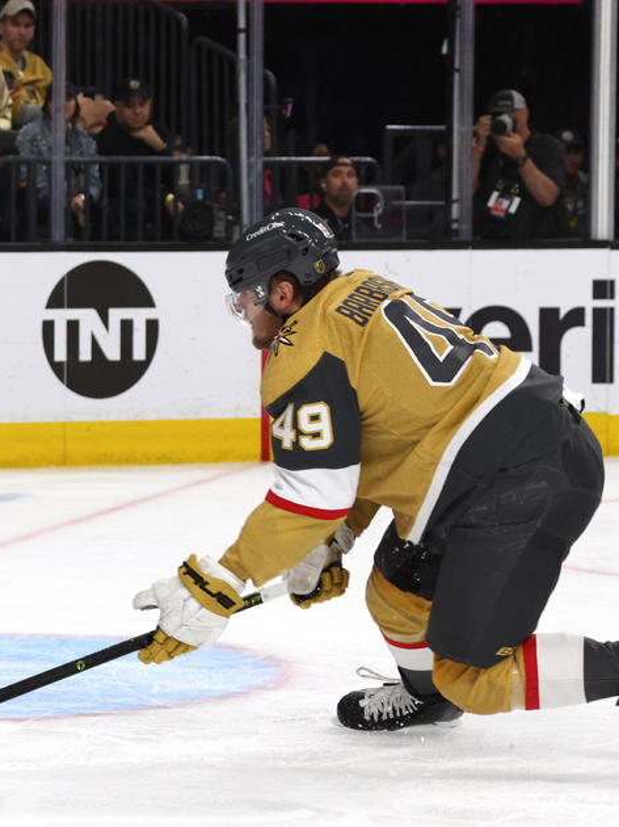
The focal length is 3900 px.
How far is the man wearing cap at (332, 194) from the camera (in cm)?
1701.6
